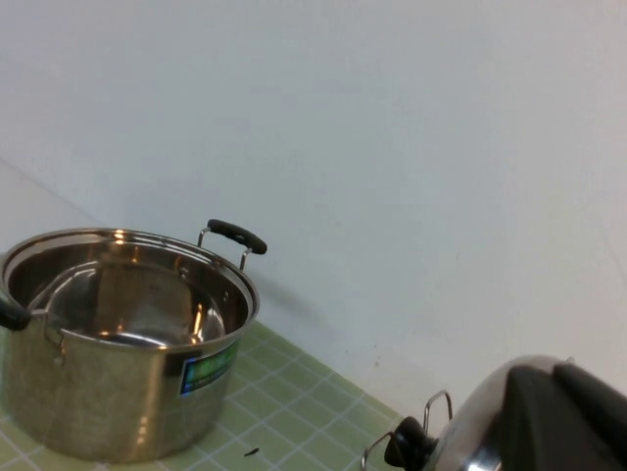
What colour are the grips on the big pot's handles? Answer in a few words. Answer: black
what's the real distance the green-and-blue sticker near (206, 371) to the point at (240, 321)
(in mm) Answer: ~88 millimetres
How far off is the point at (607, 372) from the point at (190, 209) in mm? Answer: ~555 millimetres
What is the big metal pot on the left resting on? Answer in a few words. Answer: a green tiled surface
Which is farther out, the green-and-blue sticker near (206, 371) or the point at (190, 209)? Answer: The point at (190, 209)
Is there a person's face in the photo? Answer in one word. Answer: No
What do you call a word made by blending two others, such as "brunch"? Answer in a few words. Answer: a portmanteau
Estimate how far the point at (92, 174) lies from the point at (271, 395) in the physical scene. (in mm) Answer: ~497 millimetres
